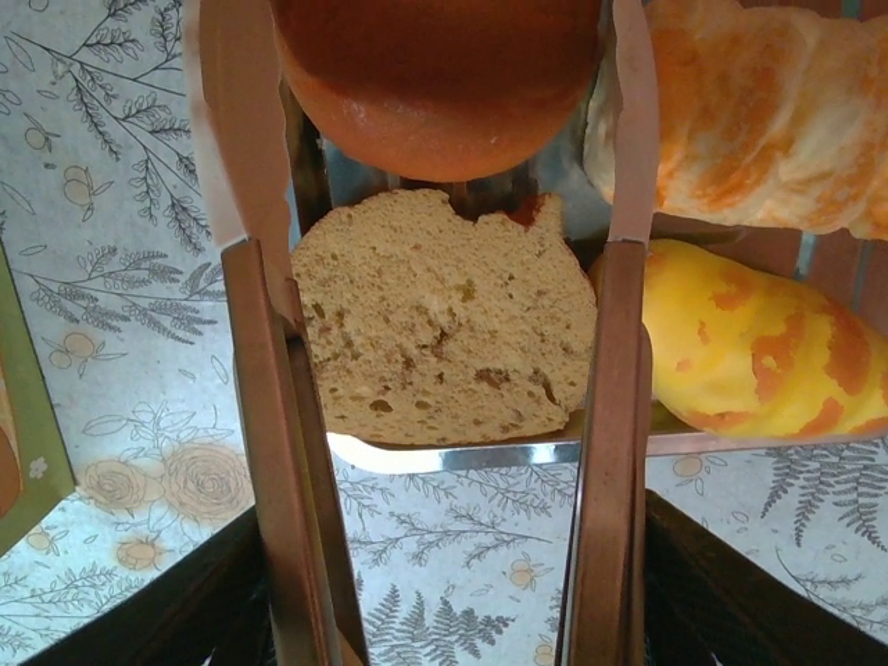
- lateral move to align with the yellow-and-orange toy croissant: 96 mm right
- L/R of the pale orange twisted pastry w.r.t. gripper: right
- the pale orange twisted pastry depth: 139 mm
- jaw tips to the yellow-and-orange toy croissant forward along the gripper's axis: 83 mm
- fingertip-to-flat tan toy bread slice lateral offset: 3 mm left
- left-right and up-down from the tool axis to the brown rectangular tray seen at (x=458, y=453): 3 mm right and 68 mm down
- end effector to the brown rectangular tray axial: 103 mm
